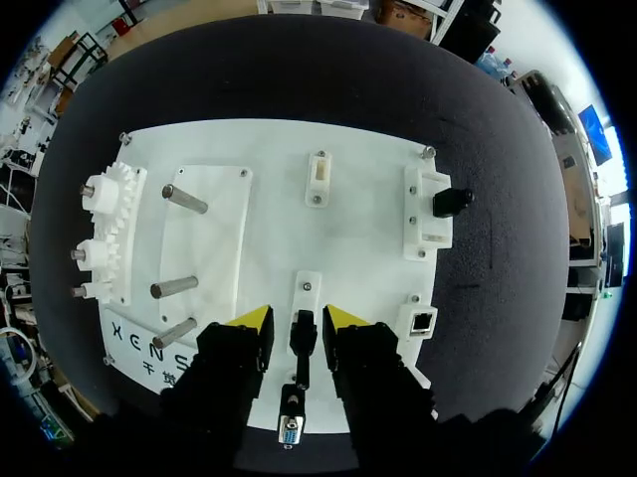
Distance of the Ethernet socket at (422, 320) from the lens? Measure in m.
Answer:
About 0.112 meters.
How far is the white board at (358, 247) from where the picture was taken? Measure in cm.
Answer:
About 13.3 centimeters.
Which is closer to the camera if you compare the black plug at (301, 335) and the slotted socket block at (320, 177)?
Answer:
The black plug.
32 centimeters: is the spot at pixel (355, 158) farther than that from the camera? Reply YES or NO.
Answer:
NO.
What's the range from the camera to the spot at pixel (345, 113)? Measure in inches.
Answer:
About 5.9 inches.
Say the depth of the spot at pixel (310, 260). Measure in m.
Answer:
About 0.132 meters.
